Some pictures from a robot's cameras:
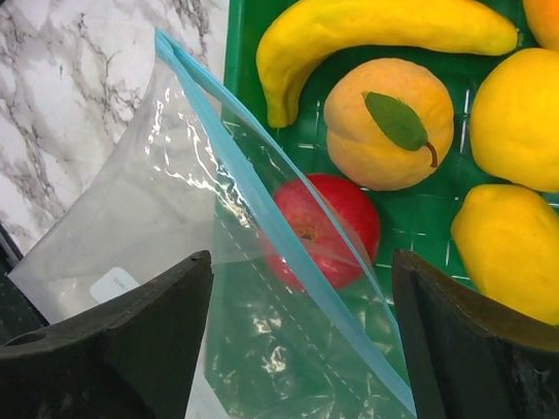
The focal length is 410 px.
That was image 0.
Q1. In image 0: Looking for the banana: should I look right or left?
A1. right

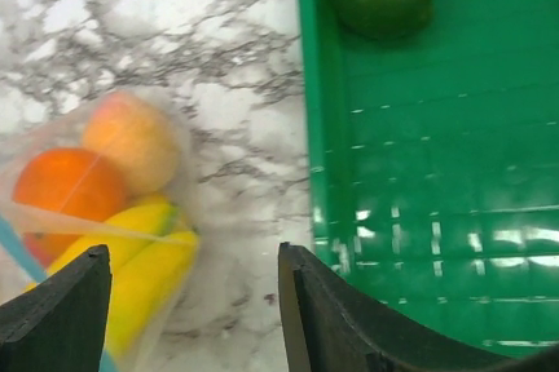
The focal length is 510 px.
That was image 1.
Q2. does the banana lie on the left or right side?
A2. left

